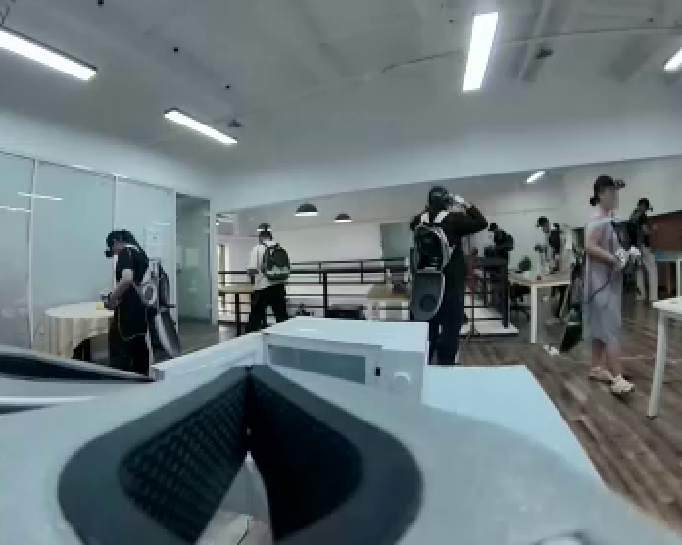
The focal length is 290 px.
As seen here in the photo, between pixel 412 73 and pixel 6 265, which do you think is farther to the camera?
pixel 412 73

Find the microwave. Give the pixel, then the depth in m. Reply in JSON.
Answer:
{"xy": [353, 351], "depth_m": 0.710}

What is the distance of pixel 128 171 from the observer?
3009 millimetres

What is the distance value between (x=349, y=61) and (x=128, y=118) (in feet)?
10.00

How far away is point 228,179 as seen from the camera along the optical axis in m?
4.57

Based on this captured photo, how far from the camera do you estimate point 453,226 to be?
260.5 centimetres

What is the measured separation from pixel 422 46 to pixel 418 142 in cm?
127.6

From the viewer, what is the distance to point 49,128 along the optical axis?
193.7 centimetres

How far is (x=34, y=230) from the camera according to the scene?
193.9 cm

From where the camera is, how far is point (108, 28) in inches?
64.59

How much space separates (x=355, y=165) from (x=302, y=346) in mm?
3816

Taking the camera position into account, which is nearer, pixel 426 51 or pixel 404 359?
pixel 404 359

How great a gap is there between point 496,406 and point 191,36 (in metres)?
3.63

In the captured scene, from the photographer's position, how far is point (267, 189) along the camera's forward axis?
176.06 inches

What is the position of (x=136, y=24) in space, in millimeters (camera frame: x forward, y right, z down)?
(1748, -1820, -2373)

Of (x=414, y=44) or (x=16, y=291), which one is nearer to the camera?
(x=16, y=291)

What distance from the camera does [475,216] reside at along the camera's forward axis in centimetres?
262.5

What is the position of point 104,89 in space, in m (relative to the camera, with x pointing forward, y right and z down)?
(2.416, -2.810, -2.242)
